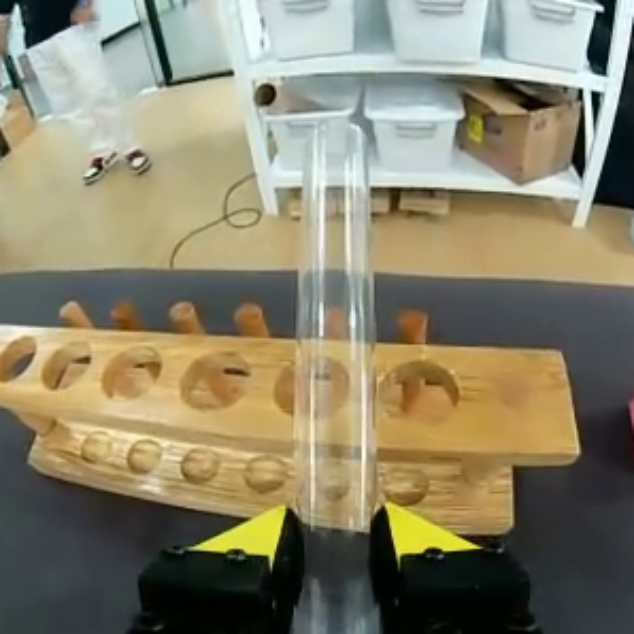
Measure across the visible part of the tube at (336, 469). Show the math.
Physical size ≈ 1.8 cm
Edges: (296, 469), (375, 469)
Size in pixels = 375 − 296 = 79 px
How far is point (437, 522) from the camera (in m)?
0.17
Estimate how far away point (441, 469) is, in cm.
17.7
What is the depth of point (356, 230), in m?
0.11
